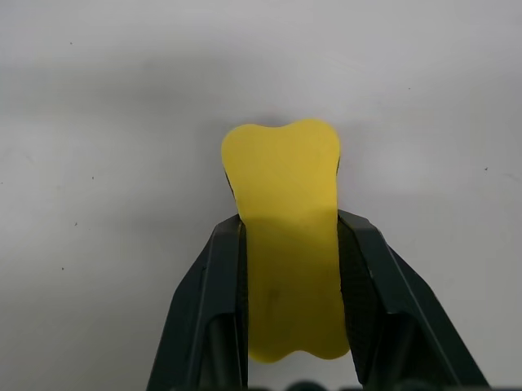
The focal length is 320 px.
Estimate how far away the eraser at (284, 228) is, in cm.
8.8
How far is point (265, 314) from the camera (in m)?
0.085
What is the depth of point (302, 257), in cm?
8.6
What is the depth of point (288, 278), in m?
0.086
